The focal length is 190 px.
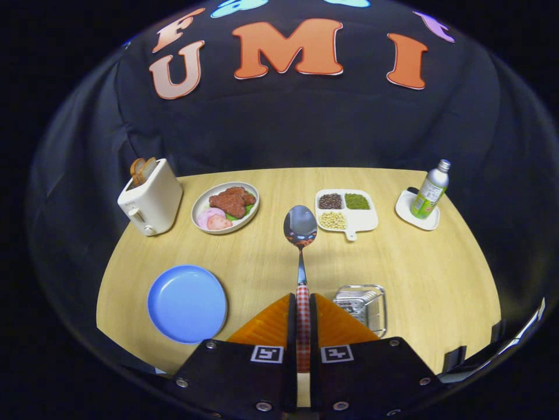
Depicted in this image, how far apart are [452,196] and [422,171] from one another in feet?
1.13

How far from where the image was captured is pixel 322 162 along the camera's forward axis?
694 millimetres

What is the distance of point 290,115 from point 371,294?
24.54 inches

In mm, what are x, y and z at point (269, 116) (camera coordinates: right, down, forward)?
(-42, -368, 588)

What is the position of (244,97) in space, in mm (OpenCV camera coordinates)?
(-132, -442, 540)

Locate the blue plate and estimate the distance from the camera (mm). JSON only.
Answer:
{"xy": [186, 304], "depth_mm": 319}

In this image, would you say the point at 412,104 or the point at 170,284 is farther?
the point at 412,104

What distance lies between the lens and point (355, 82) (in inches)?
17.08

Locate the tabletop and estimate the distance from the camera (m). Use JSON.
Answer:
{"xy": [421, 280], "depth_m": 0.294}

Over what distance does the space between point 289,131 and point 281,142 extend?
0.06 m

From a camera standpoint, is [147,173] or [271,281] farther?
[147,173]

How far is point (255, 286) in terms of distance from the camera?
354mm

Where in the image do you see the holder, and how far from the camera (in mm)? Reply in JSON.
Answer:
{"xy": [362, 304], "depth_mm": 279}

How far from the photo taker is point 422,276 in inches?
11.77

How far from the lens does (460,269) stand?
0.28m

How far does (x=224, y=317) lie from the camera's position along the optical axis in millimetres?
285

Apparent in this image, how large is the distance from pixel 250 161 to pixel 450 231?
2.481 ft

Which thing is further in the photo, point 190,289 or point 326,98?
point 326,98

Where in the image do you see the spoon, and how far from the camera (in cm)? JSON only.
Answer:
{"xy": [301, 227], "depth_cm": 19.3}

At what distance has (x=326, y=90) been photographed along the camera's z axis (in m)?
0.48

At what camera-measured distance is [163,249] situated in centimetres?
45.3
